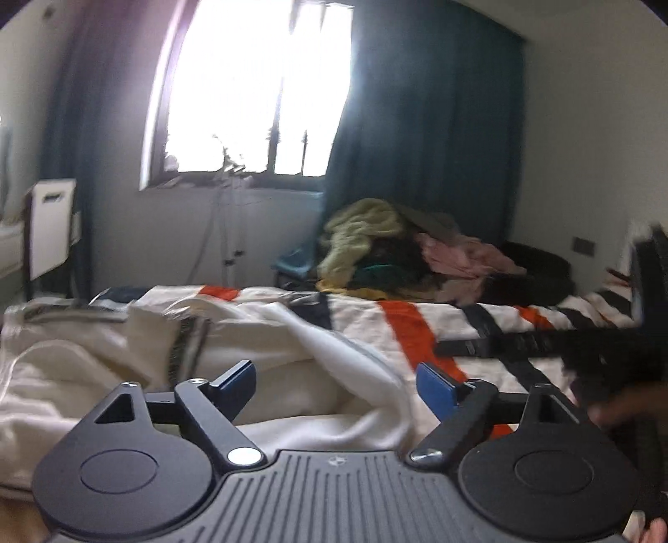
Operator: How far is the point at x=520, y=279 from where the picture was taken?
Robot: About 131 cm
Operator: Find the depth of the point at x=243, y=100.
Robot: About 161 cm
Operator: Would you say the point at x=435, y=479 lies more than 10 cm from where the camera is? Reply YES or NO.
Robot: NO
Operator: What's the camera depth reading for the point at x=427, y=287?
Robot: About 144 cm
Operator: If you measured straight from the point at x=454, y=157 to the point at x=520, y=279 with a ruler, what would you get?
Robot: About 95 cm
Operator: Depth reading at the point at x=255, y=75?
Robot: About 157 cm
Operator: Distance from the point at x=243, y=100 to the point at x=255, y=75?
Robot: About 19 cm
